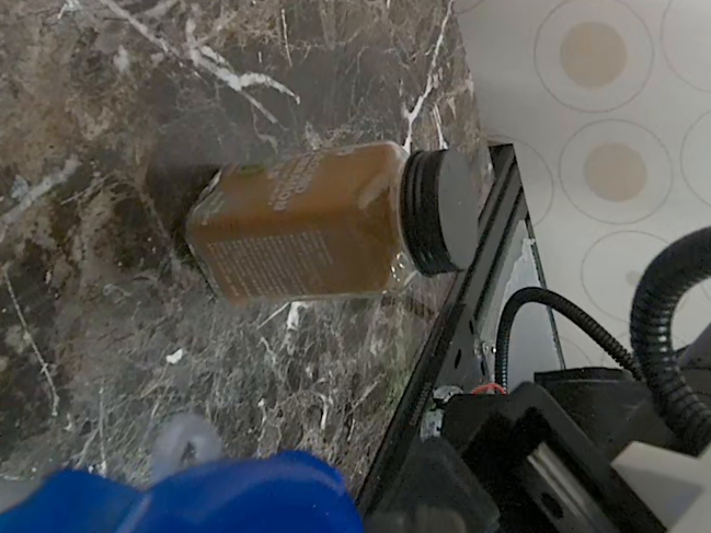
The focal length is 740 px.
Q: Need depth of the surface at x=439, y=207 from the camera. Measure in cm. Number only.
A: 24.9
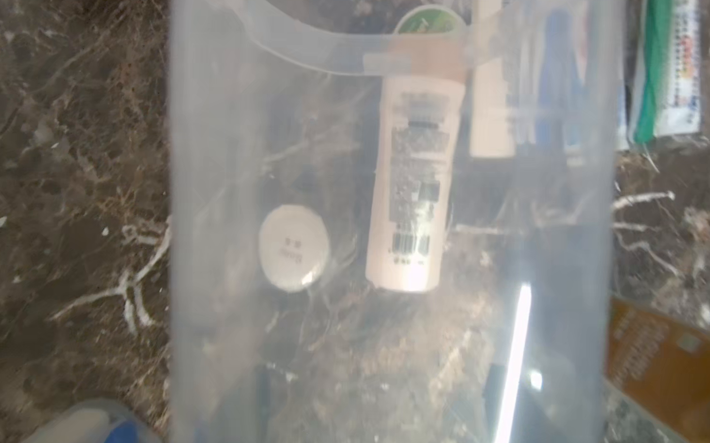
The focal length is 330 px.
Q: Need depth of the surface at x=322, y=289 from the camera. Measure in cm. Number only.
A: 19.4
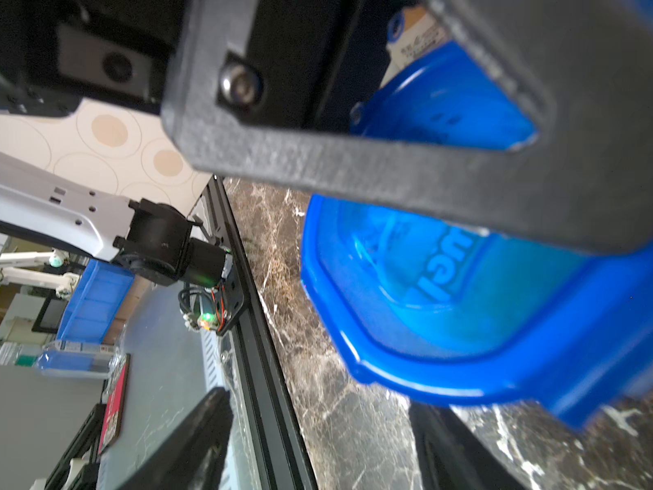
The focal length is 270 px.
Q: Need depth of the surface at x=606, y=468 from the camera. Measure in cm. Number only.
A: 12.8
